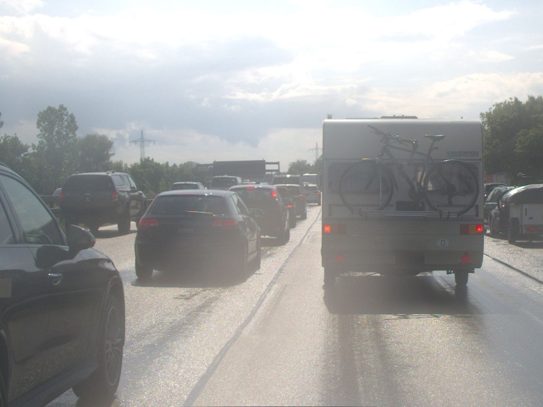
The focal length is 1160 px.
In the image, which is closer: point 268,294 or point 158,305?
point 158,305

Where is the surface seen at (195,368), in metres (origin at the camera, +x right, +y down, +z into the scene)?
(-0.62, 1.33, 9.47)

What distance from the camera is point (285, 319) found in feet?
42.7

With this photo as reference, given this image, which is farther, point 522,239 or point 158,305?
point 522,239

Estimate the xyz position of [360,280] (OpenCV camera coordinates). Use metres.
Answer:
(1.17, 1.00, 15.23)

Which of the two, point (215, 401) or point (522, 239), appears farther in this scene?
point (522, 239)

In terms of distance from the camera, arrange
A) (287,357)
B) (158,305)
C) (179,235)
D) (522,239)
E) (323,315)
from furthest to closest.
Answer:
(522,239)
(179,235)
(158,305)
(323,315)
(287,357)

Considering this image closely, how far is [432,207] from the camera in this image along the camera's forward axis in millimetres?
14959

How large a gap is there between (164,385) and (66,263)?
2.10m

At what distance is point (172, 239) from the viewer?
17.4 metres

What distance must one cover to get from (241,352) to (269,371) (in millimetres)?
1274

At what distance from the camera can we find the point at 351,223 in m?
15.1

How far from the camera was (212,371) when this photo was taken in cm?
929

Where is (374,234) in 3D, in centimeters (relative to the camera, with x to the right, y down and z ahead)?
(134, 40, 1507)

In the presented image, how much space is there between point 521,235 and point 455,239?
13956 millimetres

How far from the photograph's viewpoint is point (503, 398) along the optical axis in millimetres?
8223

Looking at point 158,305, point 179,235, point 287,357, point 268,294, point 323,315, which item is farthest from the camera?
point 179,235

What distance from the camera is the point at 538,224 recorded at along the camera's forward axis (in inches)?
1082

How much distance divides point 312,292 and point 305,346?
5.19 metres

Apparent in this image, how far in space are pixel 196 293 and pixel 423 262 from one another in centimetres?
321

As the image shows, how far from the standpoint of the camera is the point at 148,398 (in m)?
8.24

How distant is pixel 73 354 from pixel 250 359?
359 centimetres

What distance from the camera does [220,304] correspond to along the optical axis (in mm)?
14522
